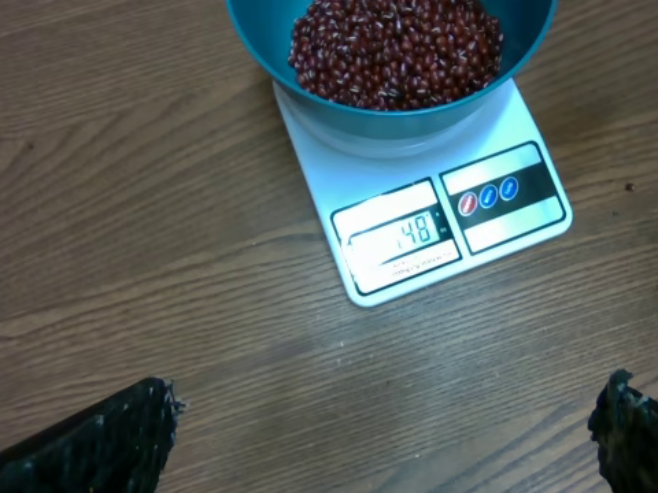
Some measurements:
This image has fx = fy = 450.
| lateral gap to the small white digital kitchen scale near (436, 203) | right: 2.9 centimetres |
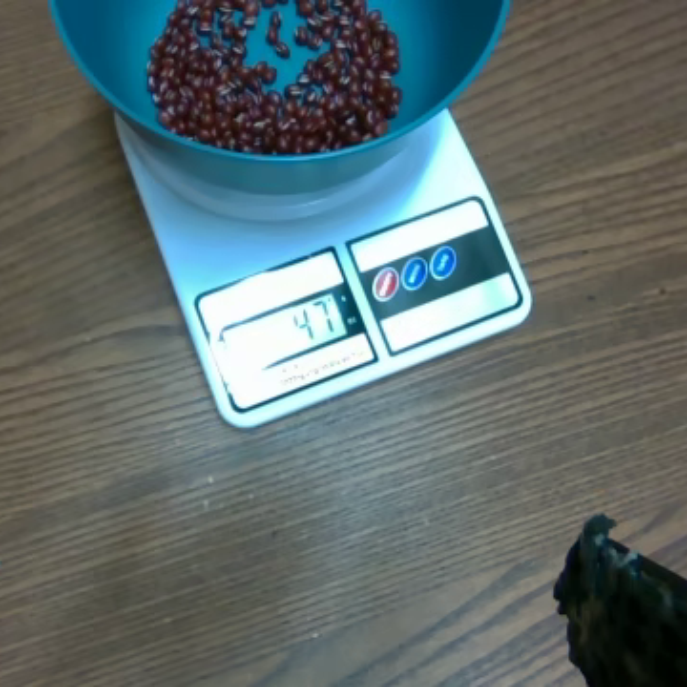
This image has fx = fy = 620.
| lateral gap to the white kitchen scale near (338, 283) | right: 2.7 centimetres |
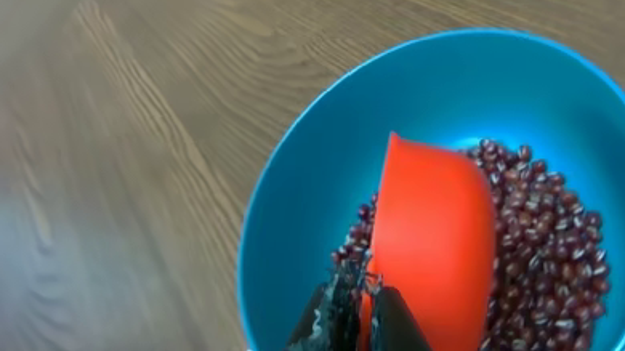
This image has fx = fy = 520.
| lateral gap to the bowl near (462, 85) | right: 4.3 centimetres |
